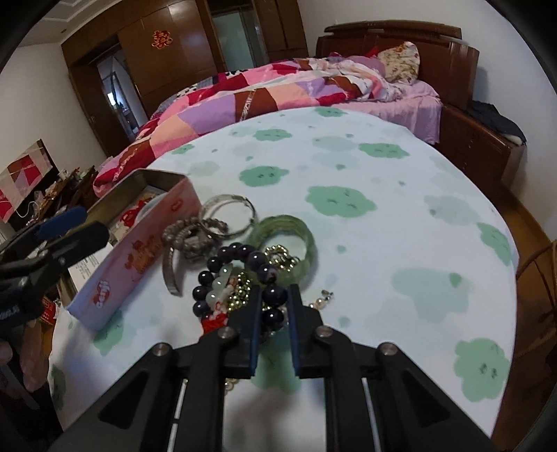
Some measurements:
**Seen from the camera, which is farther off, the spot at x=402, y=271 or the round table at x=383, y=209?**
round table at x=383, y=209

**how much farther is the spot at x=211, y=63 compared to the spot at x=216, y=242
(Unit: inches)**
79.4

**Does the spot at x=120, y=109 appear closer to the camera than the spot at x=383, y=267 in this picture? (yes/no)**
No

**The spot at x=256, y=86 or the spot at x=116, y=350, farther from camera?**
spot at x=256, y=86

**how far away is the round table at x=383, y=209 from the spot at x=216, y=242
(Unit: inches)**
6.5

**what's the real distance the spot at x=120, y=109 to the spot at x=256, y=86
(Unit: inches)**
152.3

